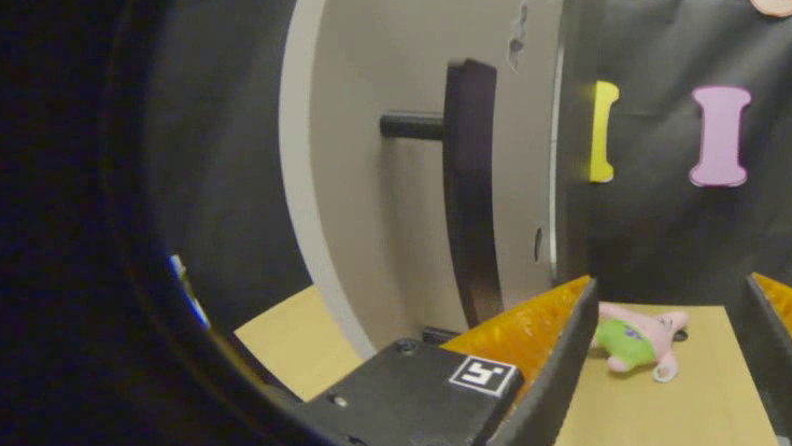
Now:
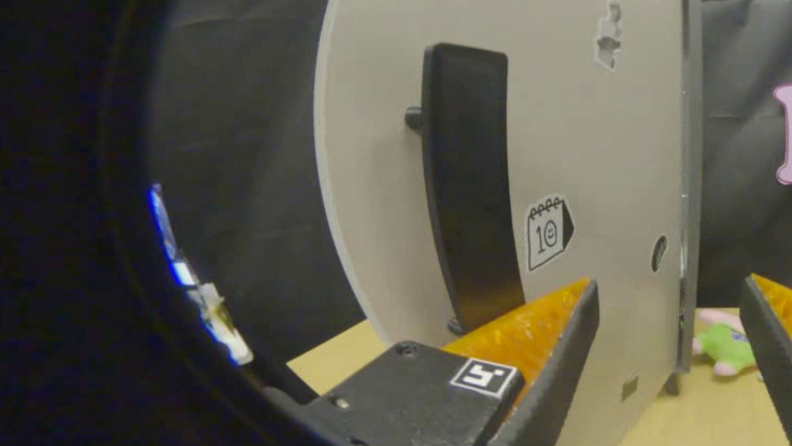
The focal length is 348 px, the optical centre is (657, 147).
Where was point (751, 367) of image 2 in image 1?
[648, 365]
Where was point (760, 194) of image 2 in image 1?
[673, 194]
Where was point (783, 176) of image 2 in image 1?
[697, 177]
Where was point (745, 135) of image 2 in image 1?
[660, 134]
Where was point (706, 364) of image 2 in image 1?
[600, 359]
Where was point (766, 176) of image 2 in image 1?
[680, 176]
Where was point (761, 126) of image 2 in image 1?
[677, 126]
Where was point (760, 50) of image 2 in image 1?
[683, 50]
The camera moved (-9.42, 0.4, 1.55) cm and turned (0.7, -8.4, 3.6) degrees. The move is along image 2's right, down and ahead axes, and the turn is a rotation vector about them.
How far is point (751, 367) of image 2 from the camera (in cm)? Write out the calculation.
Match in image 1: (648, 365)
Lens distortion: too large to triangulate
Depth by eye ≈ 55.5 cm
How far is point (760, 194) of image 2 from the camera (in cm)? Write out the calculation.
Match in image 1: (673, 194)
Lens distortion: too large to triangulate
Depth by eye ≈ 91.3 cm
